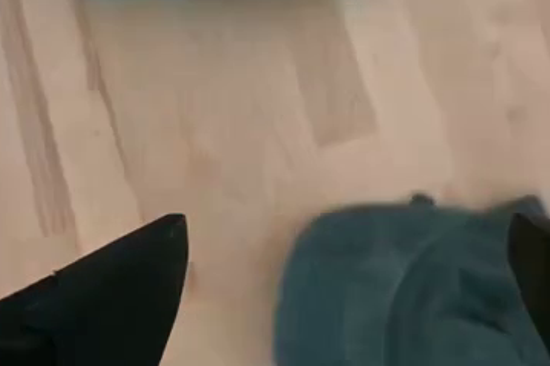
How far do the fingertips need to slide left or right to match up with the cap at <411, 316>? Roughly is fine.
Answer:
right 6 cm
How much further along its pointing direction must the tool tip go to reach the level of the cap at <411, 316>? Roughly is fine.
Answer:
16 cm
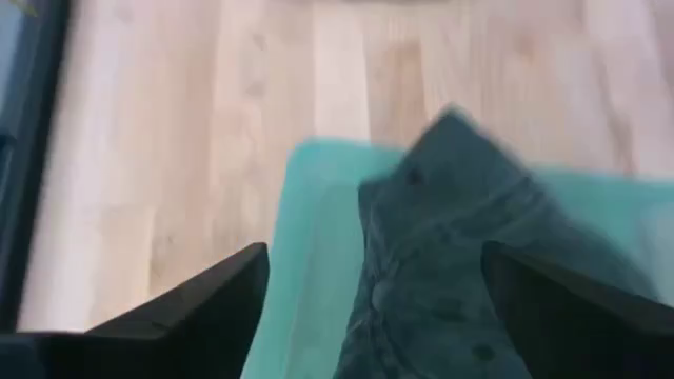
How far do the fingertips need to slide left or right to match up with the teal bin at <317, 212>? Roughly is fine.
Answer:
left 3 cm
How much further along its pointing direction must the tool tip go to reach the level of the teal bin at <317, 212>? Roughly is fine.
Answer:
16 cm
